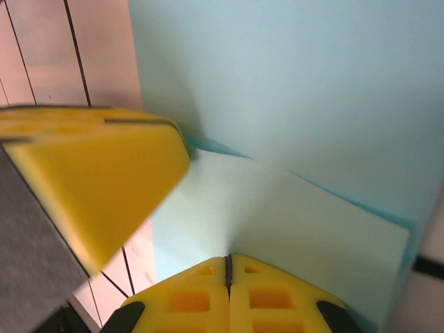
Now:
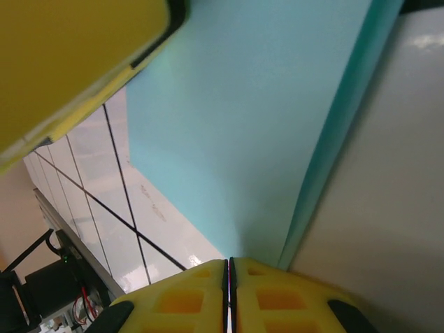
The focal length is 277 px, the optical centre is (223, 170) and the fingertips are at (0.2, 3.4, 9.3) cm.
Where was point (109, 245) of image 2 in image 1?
[102, 304]
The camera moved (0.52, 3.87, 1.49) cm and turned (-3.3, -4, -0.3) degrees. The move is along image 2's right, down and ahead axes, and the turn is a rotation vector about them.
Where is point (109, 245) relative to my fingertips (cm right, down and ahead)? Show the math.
In image 1: (102, 304)
Lens distortion: small
Without the rotation = (102, 304) rotated by (3.3, 4, 0.3) degrees = (126, 281)
Shift in y = 281 - 245 = 36 px
Pixels from centre = 281 - 170 = 111 px
Depth = (focal length · move down - pixels from centre · move ahead) / shift = (277 · 3.87 - 111 · 1.49) / 36 = (1071.99 - 165.39) / 36 = 906.6 / 36 = 25.2 cm
Right of the camera = (x - centre x) · depth / focal length = (109 - 223) · 25.2 / 277 = -10.4 cm
Down from the camera = (y - centre y) · depth / focal length = (245 - 170) · 25.2 / 277 = 6.8 cm
From the fingertips = (right, down, depth) - fingertips = (-10.4, 6.8, 25.2) - (0.2, 3.4, 9.3) = (-10.6, 3.4, 15.9) cm
Is that point where the fingertips would close? no
